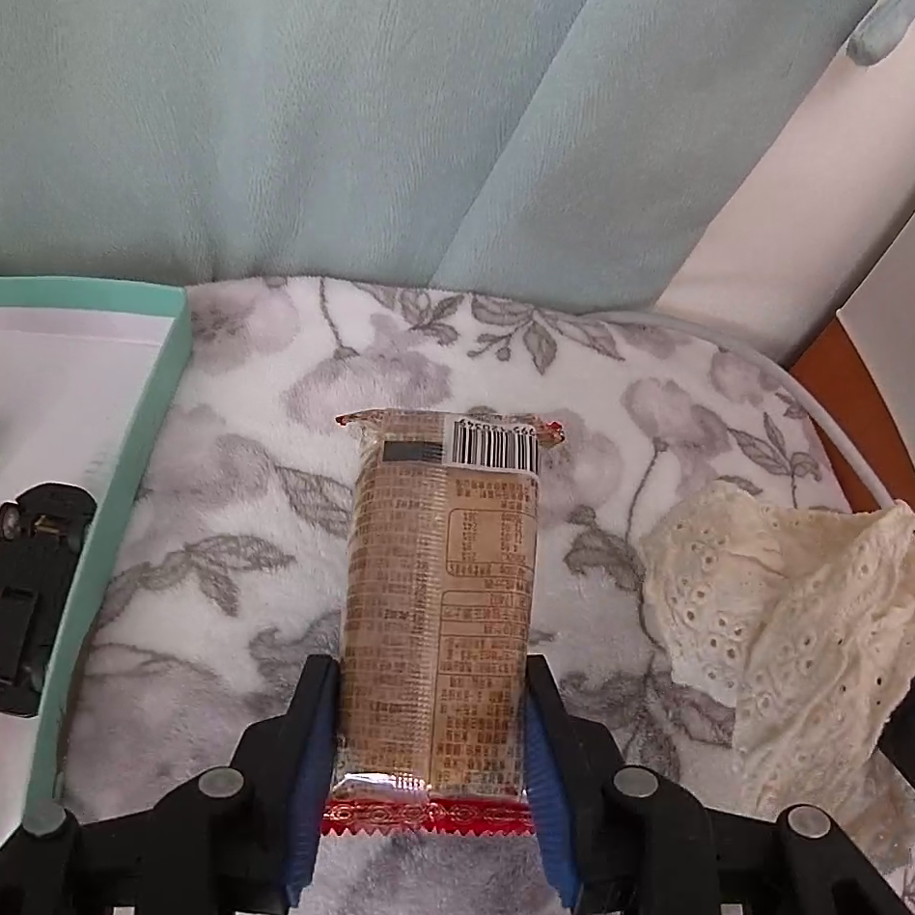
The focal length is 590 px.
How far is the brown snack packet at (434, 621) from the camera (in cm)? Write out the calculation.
Real size: about 3.6 cm
Opposite edges: (344, 619), (529, 624)
Size in the image = sqrt((529 - 344)^2 + (624 - 619)^2) = 185 px
Depth = focal length * real size / size in the image = 590 * 3.6 / 185 = 11.5 cm
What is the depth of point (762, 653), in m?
0.103
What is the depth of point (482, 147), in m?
0.206
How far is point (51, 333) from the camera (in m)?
0.223
